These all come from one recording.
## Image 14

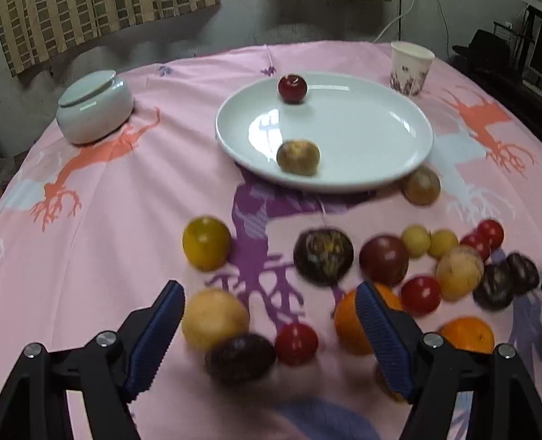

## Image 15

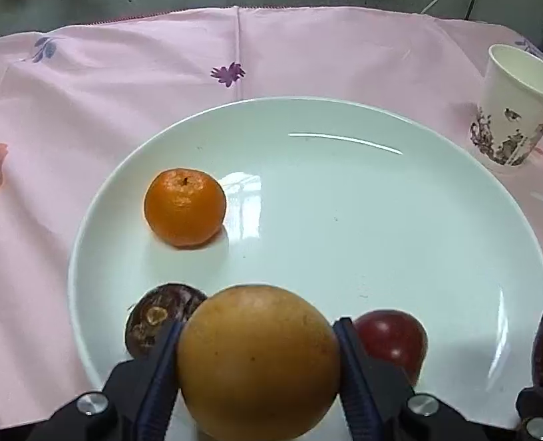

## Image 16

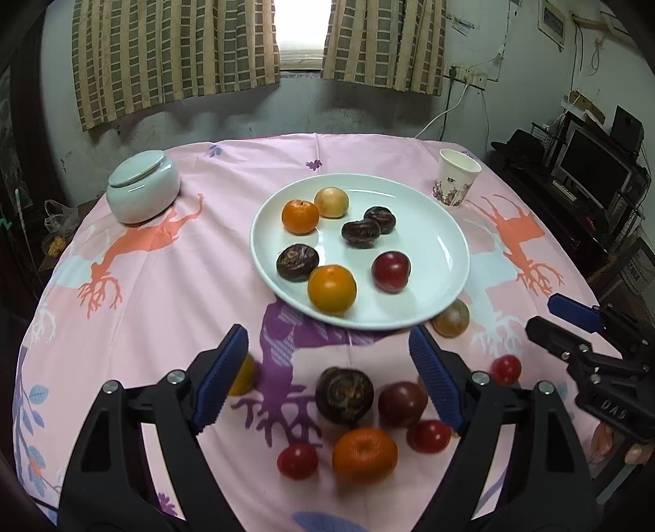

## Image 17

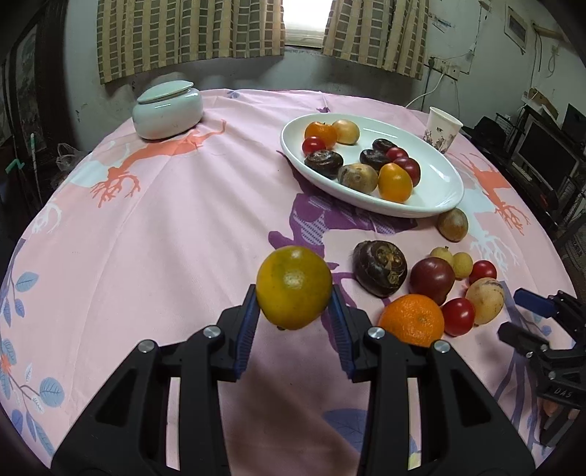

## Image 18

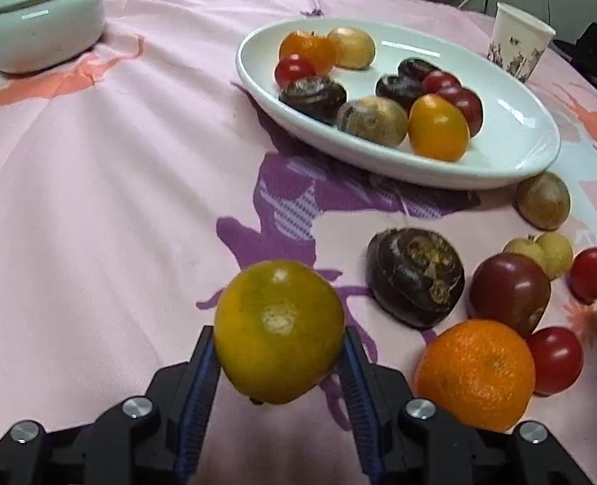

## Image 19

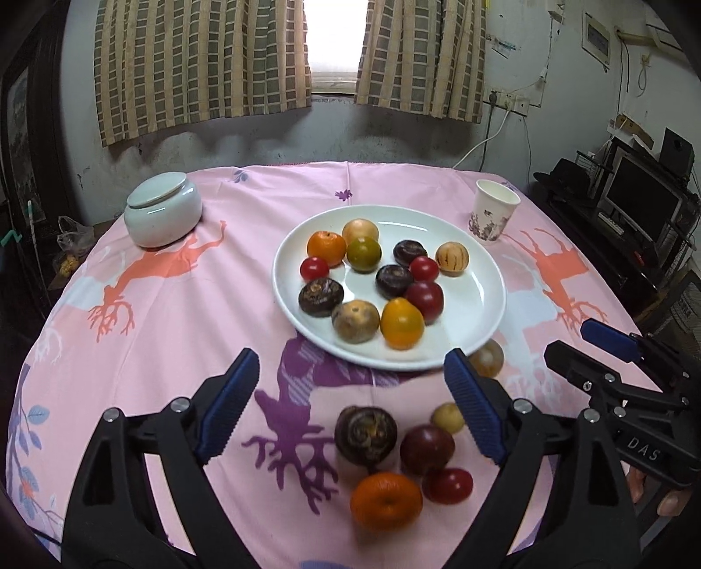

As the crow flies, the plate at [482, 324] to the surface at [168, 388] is 30cm.
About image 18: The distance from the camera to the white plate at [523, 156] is 25cm.
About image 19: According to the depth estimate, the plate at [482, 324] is 24cm from the camera.
